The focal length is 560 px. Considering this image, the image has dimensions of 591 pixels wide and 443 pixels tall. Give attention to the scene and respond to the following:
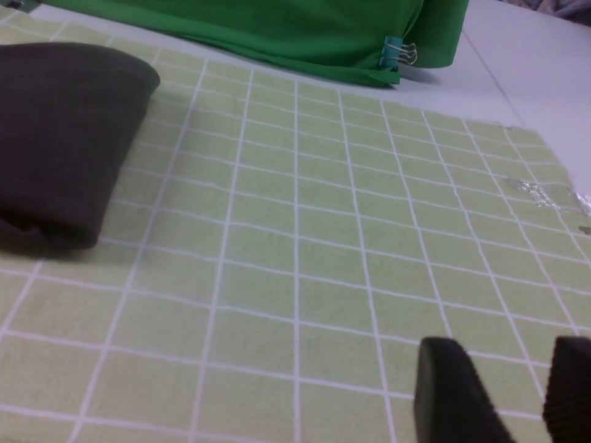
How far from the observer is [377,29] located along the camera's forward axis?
645 millimetres

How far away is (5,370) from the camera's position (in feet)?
0.842

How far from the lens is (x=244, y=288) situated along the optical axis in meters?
0.335

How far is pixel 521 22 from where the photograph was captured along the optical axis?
114.7cm

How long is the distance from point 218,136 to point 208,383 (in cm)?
25.5

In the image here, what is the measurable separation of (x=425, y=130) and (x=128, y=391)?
43.5cm

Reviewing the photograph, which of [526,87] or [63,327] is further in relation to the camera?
[526,87]

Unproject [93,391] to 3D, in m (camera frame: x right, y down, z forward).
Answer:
(-0.093, 0.078, 0.259)

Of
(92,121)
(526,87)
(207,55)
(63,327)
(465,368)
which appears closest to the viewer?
(465,368)

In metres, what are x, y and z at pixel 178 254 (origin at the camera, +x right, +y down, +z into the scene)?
(-0.072, 0.020, 0.346)

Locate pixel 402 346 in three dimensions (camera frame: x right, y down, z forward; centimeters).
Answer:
(6.3, 7.4, 32.8)

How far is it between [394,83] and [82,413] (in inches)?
21.26

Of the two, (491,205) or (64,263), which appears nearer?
(64,263)

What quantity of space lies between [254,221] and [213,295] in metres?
0.082

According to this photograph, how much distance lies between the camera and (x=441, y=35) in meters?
0.690

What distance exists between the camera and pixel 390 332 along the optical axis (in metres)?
0.335

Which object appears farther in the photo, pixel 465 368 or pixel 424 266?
pixel 424 266

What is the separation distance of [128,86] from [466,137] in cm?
35.7

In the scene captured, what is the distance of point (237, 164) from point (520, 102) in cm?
46.5

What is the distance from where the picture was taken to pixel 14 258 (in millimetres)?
312

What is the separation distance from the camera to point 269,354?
29.9 cm

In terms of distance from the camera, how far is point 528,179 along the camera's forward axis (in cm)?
55.7

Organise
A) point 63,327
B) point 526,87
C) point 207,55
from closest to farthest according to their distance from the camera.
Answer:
point 63,327, point 207,55, point 526,87
